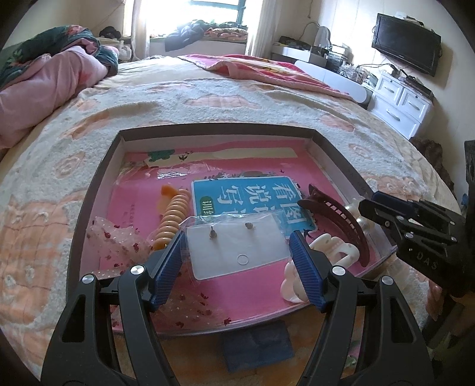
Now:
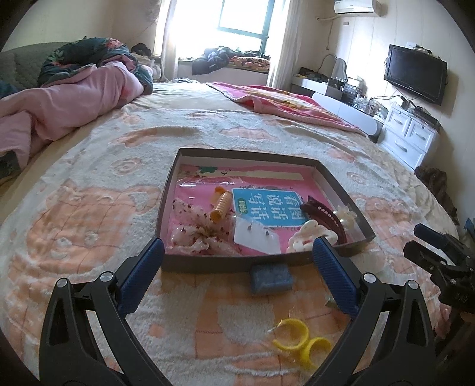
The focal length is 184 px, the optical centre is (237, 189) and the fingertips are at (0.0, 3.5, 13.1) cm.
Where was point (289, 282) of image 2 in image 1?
[286, 354]
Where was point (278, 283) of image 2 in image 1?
[268, 361]
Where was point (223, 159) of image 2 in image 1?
[182, 137]
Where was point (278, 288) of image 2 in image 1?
[270, 363]
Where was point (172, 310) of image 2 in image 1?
out of view
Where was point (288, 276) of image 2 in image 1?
[286, 347]
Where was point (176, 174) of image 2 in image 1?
[113, 170]
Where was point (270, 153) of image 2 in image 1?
[249, 123]
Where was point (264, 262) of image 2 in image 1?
[243, 329]
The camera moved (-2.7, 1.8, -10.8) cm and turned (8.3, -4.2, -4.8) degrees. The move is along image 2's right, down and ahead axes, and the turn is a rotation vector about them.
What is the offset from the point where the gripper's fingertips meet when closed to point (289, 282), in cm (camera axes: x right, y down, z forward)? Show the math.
Same point in image 1: (286, 354)
Lens distortion: too large to triangulate
Depth by eye ≈ 16.5 cm
Right of the camera ≈ 5.3 cm
Down from the camera ≈ 9.5 cm
Offset = (right, down, depth) − fingertips = (5.3, 9.5, 16.5) − (0.0, 3.5, 13.1) = (5.3, 6.0, 3.4) cm
If I closed now, would that point be between the fingertips? no
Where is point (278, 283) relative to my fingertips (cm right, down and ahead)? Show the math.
Same point in image 1: (268, 361)
Lens distortion: too large to triangulate
Depth by eye ≈ 16.3 cm
Right of the camera ≈ 4.2 cm
Down from the camera ≈ 9.4 cm
Offset = (right, down, depth) − fingertips = (4.2, 9.4, 16.3) − (0.0, 3.5, 13.1) = (4.2, 5.9, 3.2) cm
If I closed now, would that point be between the fingertips? no
